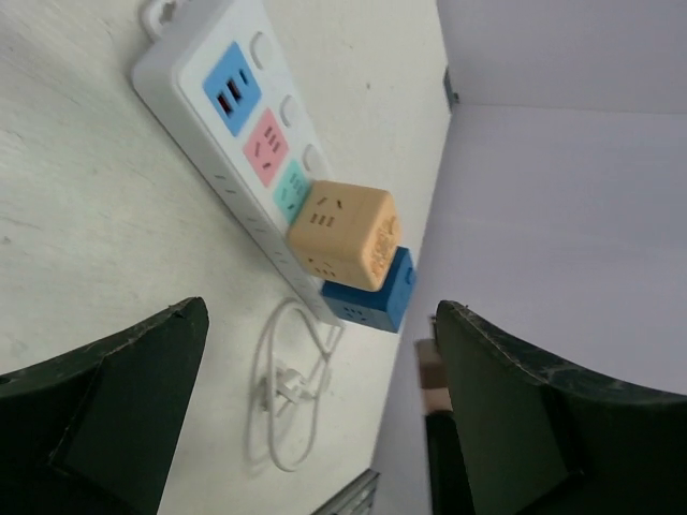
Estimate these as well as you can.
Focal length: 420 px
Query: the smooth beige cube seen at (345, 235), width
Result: 75 mm
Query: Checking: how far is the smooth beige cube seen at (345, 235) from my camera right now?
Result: 270 mm
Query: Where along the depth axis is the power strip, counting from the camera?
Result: 200 mm
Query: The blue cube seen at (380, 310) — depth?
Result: 333 mm
